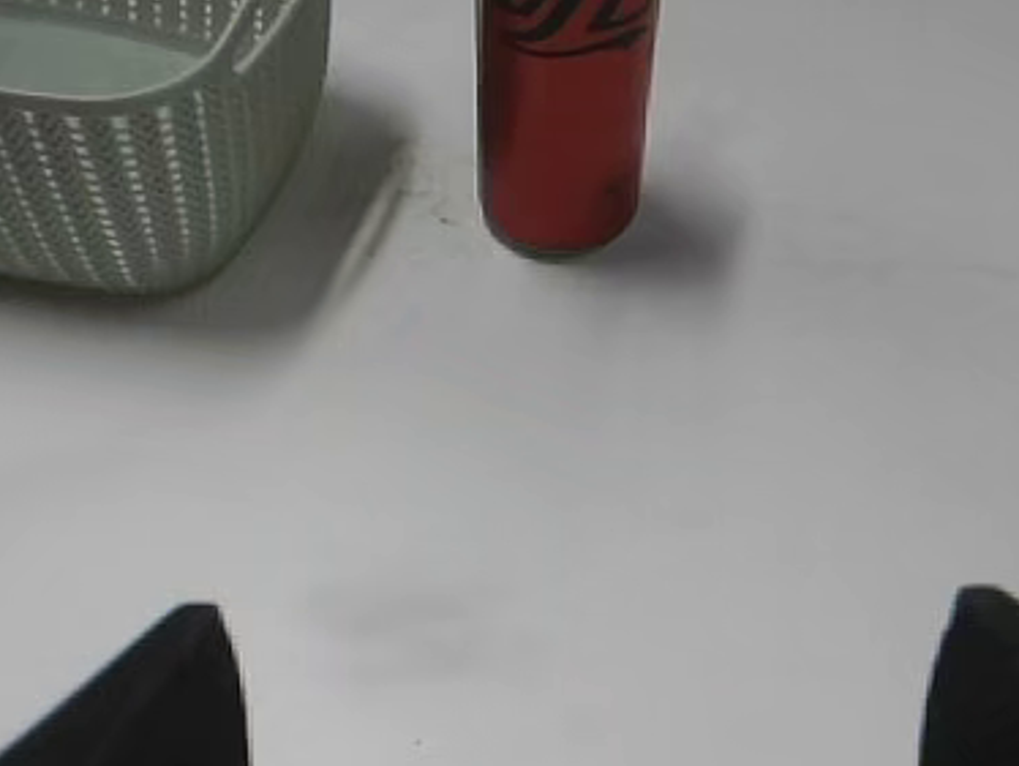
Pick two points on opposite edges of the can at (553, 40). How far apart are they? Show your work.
Real size ≈ 5.1 cm
Endpoints: (478, 40), (652, 40)
Size in pixels = 652 - 478 = 174 px
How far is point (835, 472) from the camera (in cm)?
39.4
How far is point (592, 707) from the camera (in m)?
0.343
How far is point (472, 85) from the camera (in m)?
0.500
